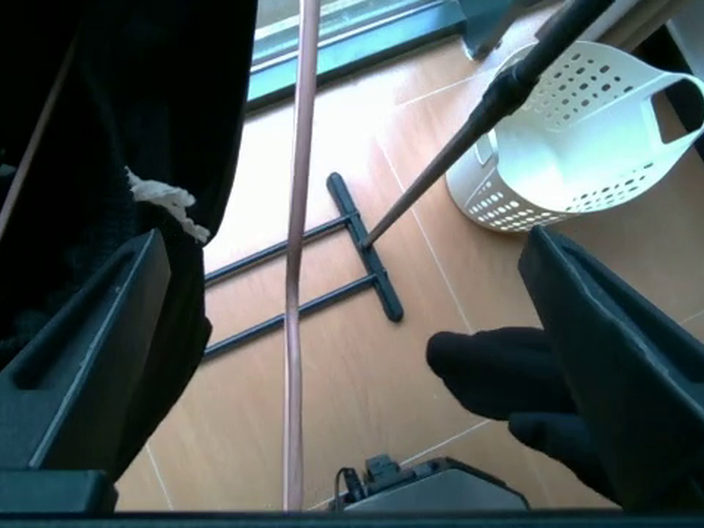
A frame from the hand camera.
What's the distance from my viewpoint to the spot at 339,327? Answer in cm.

Approximately 115.8 cm.

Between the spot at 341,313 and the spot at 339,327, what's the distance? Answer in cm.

~3.6 cm

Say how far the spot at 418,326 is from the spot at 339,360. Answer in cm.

Looks like 21.2 cm.

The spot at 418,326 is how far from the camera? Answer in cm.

Close to 118.9 cm.

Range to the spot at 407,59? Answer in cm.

Estimated at 131.0 cm.

